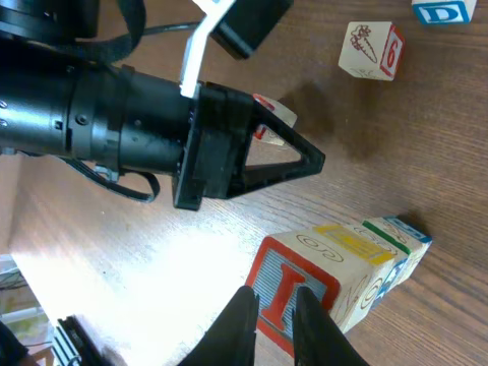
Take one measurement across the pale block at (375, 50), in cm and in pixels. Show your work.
Physical size ~ 4.1 cm
Endpoints: (343, 42), (400, 56)
Size in pixels = sqrt((400 - 343)**2 + (56 - 42)**2) = 59 px
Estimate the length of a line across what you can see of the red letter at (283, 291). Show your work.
Physical size ~ 1.9 cm
Endpoints: (271, 323), (293, 270)
Size in pixels = sqrt((293 - 271)**2 + (323 - 270)**2) = 57 px
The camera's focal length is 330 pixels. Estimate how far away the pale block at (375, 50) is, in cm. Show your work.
Distance from the camera = focal length * physical size / size in pixels = 330 * 4.1 / 59 = 22.9 cm
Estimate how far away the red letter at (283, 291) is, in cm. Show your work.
Distance from the camera = focal length * physical size / size in pixels = 330 * 1.9 / 57 = 11.0 cm
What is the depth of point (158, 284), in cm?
39.8
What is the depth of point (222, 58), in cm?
34.3
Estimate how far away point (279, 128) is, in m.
0.210
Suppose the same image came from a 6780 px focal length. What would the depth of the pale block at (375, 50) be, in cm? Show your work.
Distance from the camera = focal length * physical size / size in pixels = 6780 * 4.1 / 59 = 471.2 cm
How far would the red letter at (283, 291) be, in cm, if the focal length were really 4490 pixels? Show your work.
Distance from the camera = focal length * physical size / size in pixels = 4490 * 1.9 / 57 = 149.7 cm
